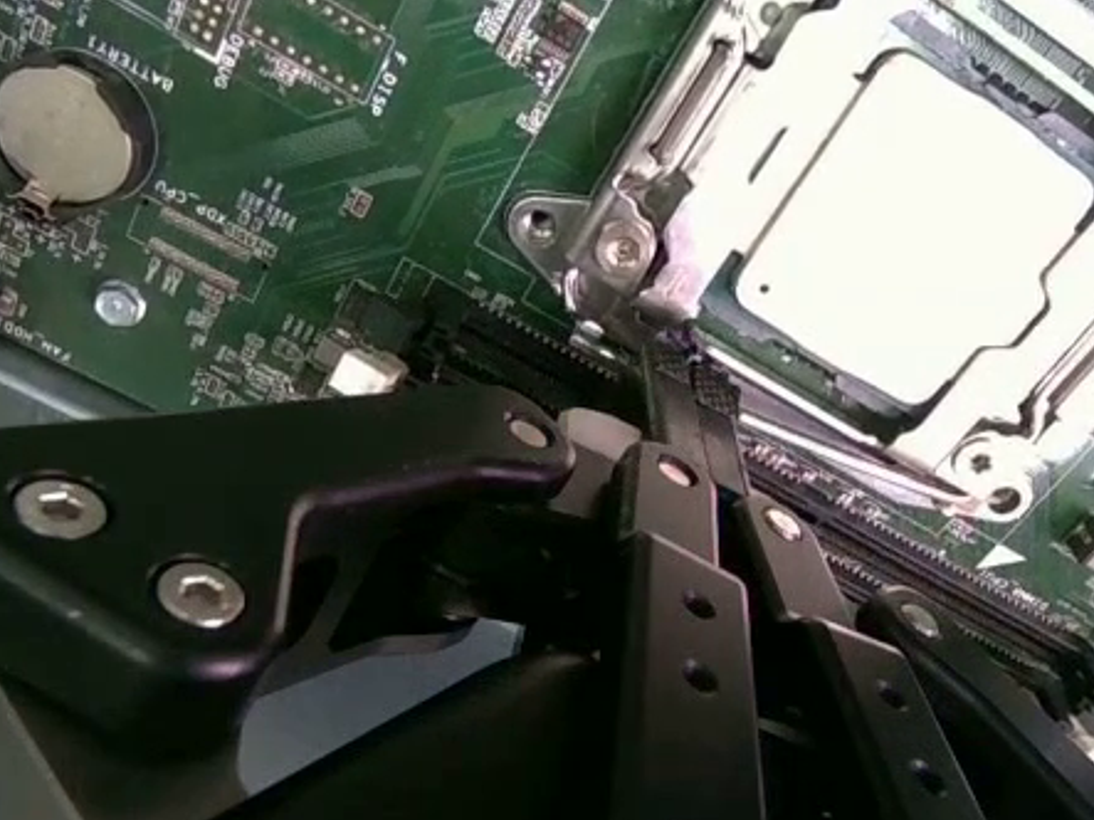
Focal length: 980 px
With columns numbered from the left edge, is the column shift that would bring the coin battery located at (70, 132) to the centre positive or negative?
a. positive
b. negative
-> a
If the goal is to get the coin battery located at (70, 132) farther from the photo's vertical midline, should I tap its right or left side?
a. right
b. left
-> a
